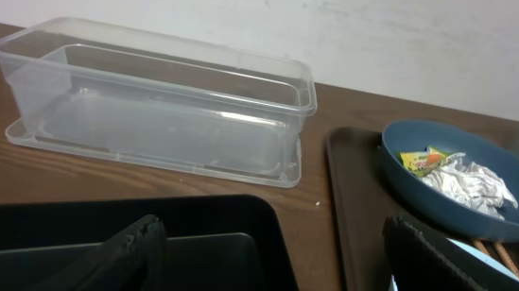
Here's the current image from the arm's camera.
TCP lateral offset to the plate at (405, 144) (cm; positive means left): -18.5
jaw tips to the plate at (405, 144) forward along the approach axis (cm): 29.9
